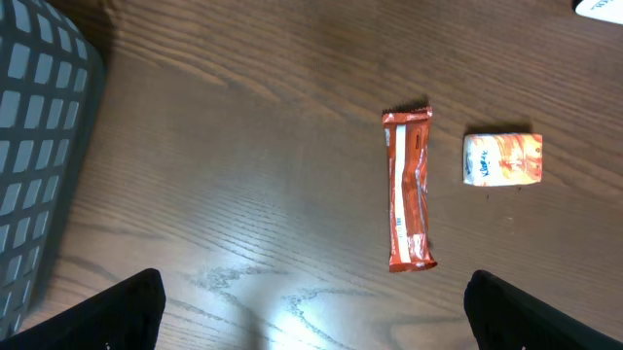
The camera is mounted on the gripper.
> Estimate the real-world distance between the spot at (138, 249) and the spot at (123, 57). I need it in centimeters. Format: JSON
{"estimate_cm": 21.3}
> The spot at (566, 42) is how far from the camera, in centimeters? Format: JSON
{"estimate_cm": 35.0}
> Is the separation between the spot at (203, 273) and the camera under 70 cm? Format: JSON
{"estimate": true}
